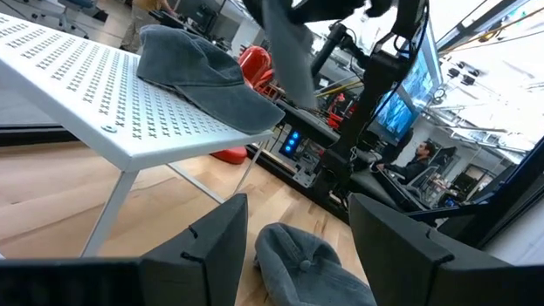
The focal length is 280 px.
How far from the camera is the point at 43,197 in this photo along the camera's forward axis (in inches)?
11.66

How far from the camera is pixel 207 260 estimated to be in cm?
6.2

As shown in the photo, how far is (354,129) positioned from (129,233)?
564 mm

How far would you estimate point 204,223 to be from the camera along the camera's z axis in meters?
0.078

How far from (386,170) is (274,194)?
0.780 meters

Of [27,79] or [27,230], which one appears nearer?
[27,79]

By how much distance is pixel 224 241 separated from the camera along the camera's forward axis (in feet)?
0.243

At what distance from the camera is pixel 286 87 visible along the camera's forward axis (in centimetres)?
39.0

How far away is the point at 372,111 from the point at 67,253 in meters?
0.625

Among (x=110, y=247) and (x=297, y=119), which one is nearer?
(x=110, y=247)

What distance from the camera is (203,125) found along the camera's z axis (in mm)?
293

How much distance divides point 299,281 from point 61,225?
0.913ft

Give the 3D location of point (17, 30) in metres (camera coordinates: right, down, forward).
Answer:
(-0.217, -0.105, 0.242)

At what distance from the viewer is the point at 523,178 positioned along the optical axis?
0.650 m

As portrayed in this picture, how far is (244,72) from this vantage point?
23.01 inches

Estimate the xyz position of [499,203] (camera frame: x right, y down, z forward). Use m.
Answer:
(0.548, 0.122, 0.669)

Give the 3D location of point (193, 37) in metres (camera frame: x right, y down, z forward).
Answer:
(-0.093, -0.137, 0.334)

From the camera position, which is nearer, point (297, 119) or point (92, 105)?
point (92, 105)

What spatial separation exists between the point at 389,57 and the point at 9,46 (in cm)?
60.3

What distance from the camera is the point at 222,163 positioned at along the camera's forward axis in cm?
65.9

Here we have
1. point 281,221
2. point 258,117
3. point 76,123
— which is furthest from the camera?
point 281,221

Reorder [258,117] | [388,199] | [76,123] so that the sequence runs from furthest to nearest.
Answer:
[388,199], [258,117], [76,123]

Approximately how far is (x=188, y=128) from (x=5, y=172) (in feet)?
0.721
